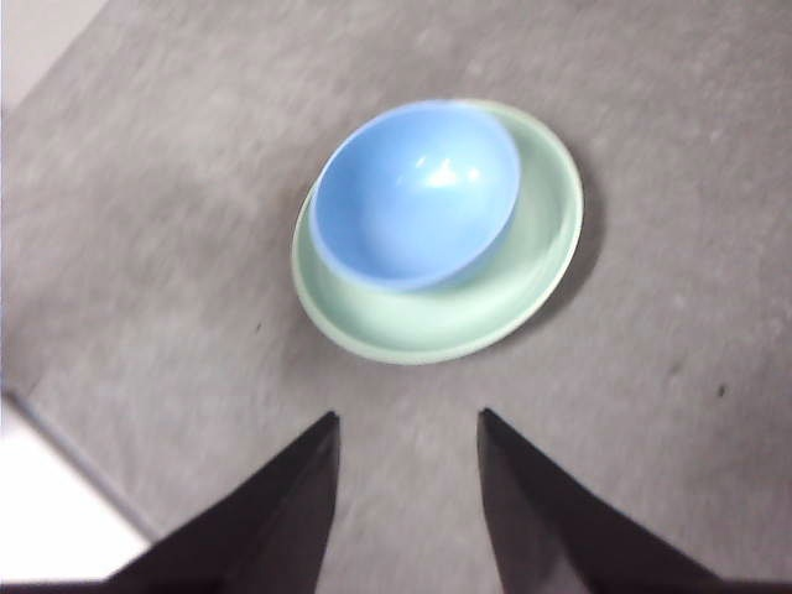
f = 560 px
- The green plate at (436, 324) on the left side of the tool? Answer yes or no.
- No.
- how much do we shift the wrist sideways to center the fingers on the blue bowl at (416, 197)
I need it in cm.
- Right 0.7 centimetres.
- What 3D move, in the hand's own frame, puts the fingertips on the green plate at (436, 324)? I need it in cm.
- Right 1.9 centimetres, down 7.5 centimetres, forward 22.3 centimetres.
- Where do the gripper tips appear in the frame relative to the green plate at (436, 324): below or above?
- Below.
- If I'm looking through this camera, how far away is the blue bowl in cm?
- 39.2 centimetres.
